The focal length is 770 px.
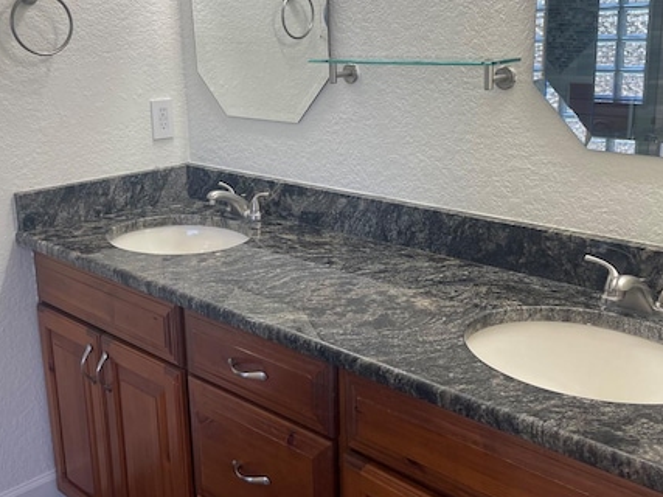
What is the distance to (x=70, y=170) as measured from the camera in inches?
83.7

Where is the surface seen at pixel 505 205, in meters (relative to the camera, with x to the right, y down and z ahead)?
(0.37, -0.09, 1.65)

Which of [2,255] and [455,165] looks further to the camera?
[2,255]

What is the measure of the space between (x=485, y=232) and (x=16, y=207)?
4.01 feet

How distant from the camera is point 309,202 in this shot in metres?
2.04

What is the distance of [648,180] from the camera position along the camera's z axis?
143 cm

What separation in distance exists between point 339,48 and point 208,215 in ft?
2.07

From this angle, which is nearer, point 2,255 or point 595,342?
point 595,342

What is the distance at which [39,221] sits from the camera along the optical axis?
6.81ft

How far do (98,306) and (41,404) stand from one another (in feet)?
1.74

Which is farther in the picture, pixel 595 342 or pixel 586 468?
pixel 595 342

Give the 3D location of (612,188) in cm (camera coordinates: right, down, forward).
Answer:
(54, -12, 148)

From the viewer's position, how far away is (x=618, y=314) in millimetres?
1380

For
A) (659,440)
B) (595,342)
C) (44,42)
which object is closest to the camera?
(659,440)

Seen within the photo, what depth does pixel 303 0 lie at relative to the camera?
192 cm

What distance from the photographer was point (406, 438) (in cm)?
123

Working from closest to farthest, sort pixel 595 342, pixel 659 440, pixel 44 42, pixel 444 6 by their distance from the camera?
1. pixel 659 440
2. pixel 595 342
3. pixel 444 6
4. pixel 44 42

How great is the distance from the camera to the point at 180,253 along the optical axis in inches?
78.2

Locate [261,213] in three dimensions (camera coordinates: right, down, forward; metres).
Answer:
(-0.20, -0.10, 2.15)

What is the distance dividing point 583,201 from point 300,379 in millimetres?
662

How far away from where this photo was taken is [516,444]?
1.07 meters

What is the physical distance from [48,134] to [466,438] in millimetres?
1455

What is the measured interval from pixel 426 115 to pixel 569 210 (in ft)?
1.30
